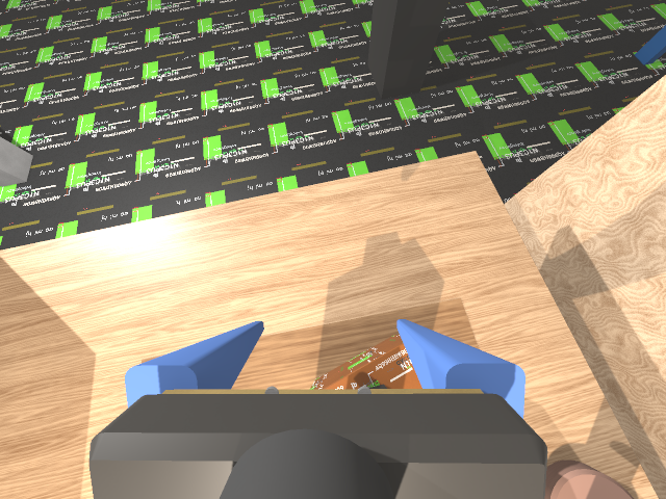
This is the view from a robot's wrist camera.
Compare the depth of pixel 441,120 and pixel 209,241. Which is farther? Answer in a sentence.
I'd go with pixel 441,120.

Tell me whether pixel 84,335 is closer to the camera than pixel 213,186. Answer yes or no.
yes

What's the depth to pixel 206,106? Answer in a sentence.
Pixel 206,106 sits about 1.35 meters away.

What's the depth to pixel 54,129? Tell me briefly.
Approximately 1.34 meters.

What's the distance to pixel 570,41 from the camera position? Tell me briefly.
1.41 meters or so.

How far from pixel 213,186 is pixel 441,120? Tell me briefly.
1.22 meters or so.

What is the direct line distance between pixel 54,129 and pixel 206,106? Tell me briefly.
Approximately 0.86 meters.

